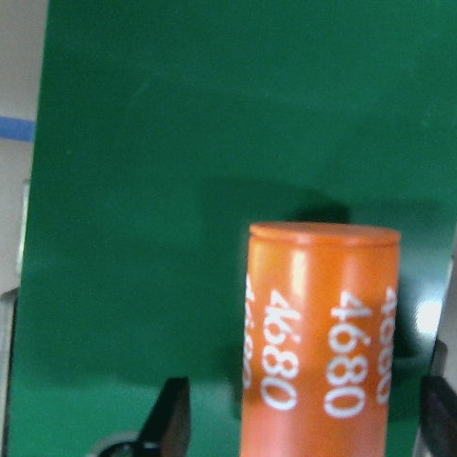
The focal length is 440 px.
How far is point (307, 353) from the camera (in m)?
0.123
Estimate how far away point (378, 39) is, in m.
0.150
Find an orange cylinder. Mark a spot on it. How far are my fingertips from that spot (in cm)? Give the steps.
Where the fingertips would meet: at (307, 388), depth ≈ 16.0 cm
Orange cylinder: at (323, 280), depth ≈ 12.1 cm
Ahead = object depth - fingertip depth = 12.1 - 16.0 = -3.9 cm
Right of the fingertips ≈ 0.1 cm
Down from the fingertips ≈ -4.4 cm
Distance = √(ahead² + right² + down²) = √((-3.9)² + 0.1² + (-4.4)²) = 5.9 cm
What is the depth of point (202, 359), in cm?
15.6
